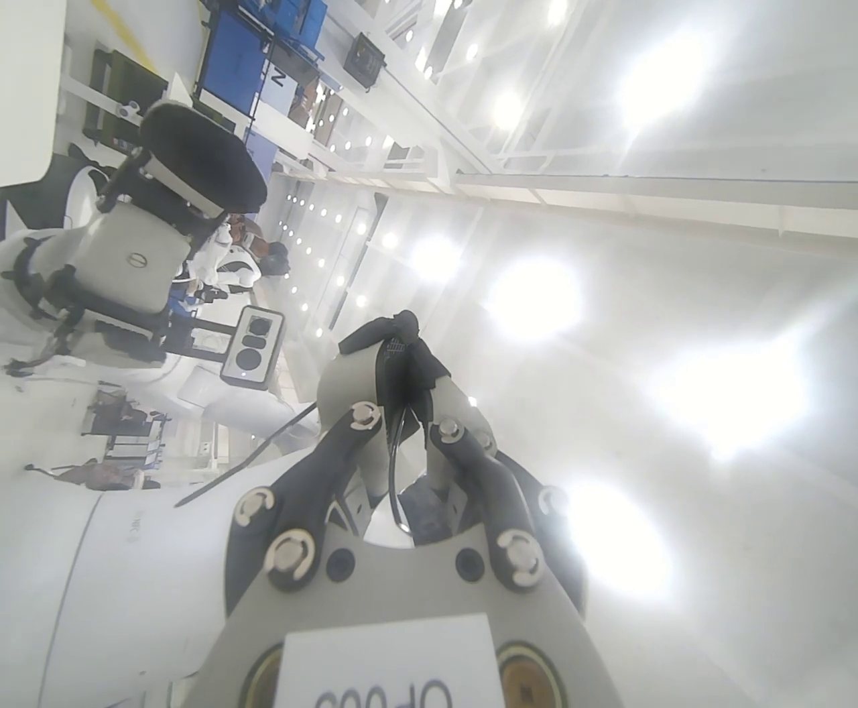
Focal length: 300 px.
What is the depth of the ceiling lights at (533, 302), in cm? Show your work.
True size ≈ 113.7 cm
Opposite edges: (520, 263), (545, 336)
Apparent size = √((545 - 520)² + (336 - 263)²) = 77 px
Distance = focal length · true size / apparent size = 300 · 113.7 / 77 = 443.0 cm
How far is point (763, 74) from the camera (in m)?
2.798
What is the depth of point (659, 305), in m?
3.277
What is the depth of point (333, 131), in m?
6.472
